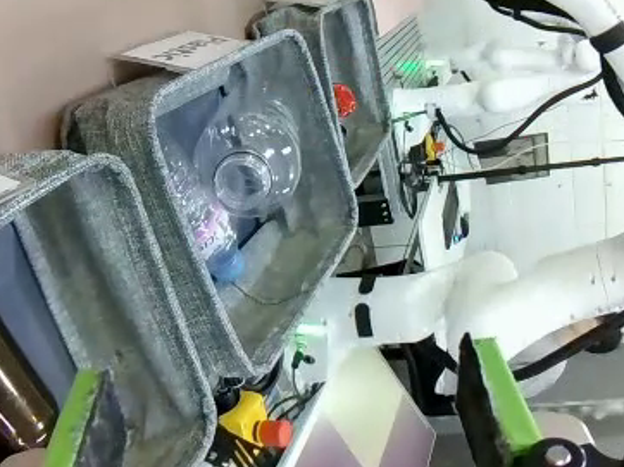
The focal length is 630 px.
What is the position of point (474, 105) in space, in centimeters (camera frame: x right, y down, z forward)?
(52.8, -40.5, 194.1)

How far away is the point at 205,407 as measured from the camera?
427mm

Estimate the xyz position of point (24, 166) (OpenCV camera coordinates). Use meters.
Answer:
(-0.159, -0.036, 0.320)

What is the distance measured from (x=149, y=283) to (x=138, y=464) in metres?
0.137

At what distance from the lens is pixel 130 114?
14.73 inches

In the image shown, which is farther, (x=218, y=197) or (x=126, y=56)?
(x=218, y=197)

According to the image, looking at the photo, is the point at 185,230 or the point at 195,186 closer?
the point at 185,230

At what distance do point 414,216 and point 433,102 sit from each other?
0.426m

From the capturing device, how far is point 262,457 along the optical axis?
964 millimetres

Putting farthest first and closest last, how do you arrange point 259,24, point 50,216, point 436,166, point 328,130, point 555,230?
point 555,230 → point 436,166 → point 259,24 → point 328,130 → point 50,216

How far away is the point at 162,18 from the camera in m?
0.534

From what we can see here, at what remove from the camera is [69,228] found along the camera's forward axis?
14.60 inches

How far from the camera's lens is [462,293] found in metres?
0.933

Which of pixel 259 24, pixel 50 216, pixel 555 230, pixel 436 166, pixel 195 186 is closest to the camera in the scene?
pixel 50 216

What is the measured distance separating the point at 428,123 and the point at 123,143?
6.081 ft

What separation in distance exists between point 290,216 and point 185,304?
288mm

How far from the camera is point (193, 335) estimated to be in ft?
1.390

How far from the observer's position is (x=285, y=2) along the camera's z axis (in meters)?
0.761

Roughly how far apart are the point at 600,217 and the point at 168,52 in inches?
136.62

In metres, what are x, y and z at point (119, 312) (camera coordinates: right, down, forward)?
(-0.128, 0.054, 0.404)

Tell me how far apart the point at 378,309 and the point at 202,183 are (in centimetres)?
47.3

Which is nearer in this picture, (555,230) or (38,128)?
(38,128)

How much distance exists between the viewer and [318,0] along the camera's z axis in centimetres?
76.8
